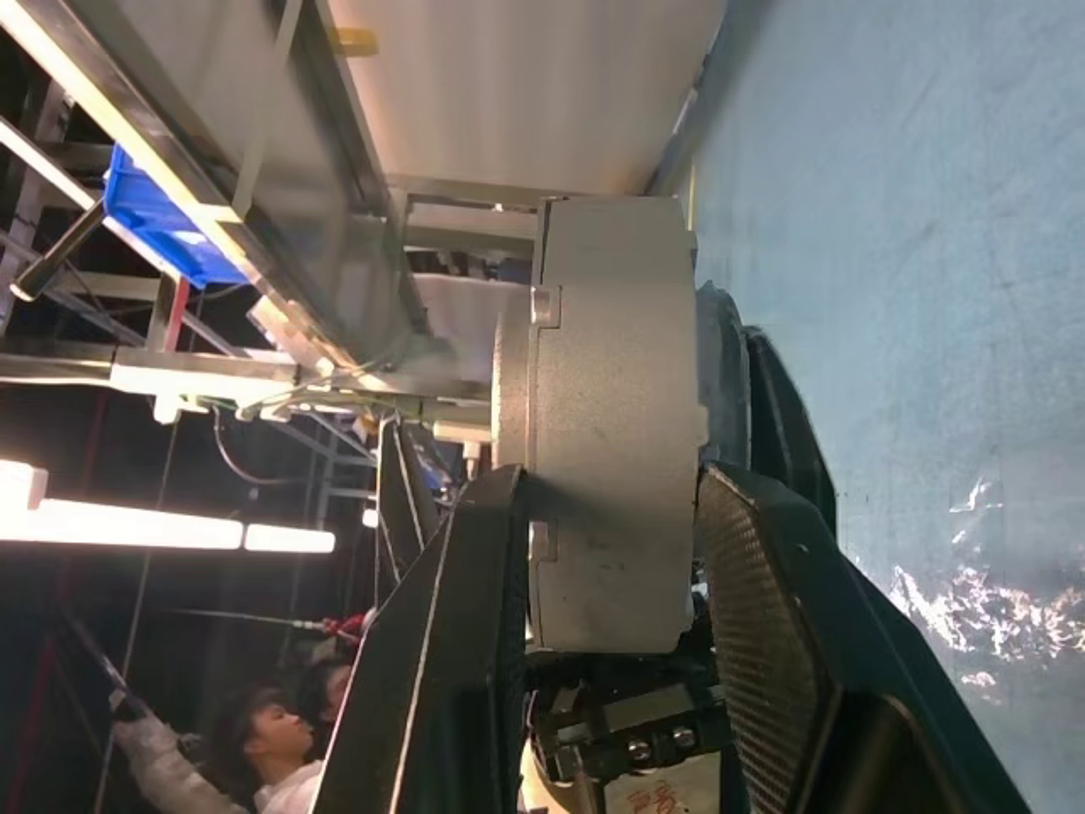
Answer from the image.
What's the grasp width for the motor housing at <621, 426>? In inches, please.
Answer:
1.3 in
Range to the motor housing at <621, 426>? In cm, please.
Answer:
10.0 cm
